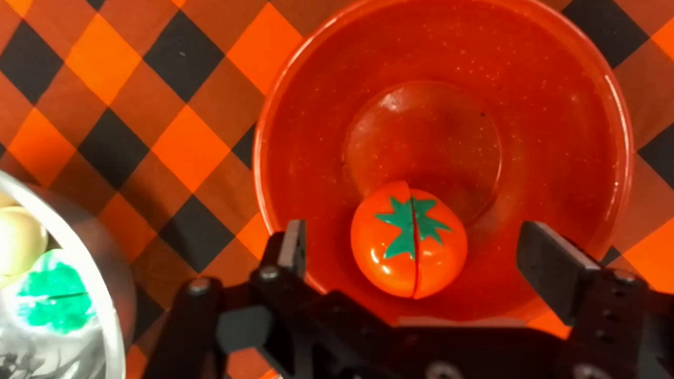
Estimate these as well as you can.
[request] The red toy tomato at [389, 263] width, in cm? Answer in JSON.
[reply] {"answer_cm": 6.0}
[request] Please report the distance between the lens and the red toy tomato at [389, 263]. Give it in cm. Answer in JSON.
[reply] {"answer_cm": 18.7}
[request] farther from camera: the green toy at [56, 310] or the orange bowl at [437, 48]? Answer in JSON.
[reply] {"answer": "green toy"}
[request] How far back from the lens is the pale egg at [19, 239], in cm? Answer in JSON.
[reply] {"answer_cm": 24.9}
